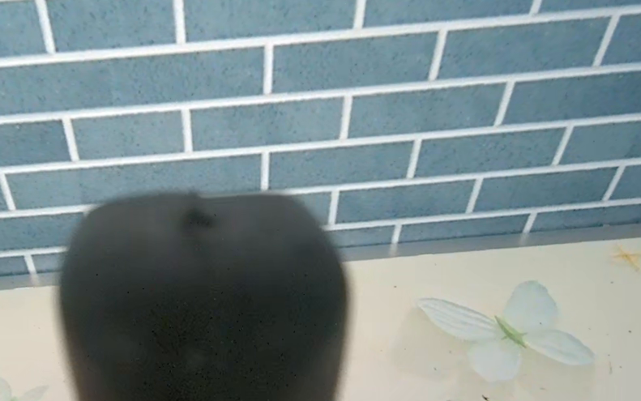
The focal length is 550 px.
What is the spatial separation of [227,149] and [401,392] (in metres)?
0.218

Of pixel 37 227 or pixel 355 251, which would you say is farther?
pixel 355 251

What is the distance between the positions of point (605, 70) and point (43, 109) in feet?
1.429

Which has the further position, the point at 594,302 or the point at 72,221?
the point at 594,302

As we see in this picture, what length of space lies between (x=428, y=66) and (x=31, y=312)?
14.28 inches

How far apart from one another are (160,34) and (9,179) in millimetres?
170

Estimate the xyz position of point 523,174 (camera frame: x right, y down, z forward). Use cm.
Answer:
(16.9, -1.7, 54.2)

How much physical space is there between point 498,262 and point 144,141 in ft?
1.034

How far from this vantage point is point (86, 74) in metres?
0.386

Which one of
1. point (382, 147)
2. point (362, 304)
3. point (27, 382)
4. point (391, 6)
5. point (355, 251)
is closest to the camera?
point (27, 382)

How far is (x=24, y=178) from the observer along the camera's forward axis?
0.415m

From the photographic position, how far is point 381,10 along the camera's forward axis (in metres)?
0.424

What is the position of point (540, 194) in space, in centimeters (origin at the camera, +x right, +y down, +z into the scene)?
(18.9, 0.0, 56.0)

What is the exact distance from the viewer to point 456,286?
48.6 cm

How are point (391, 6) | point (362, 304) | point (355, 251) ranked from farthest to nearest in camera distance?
1. point (355, 251)
2. point (362, 304)
3. point (391, 6)

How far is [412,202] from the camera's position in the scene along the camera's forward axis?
0.529 meters

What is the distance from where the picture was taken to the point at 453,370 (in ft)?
1.367

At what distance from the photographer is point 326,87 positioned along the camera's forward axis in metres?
0.444

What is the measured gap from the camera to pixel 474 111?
492 millimetres

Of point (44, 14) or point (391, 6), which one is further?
point (391, 6)

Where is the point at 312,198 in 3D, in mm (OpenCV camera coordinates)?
(-11, 0, 499)

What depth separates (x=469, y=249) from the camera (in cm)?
53.0

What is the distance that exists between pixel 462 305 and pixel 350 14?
0.741ft
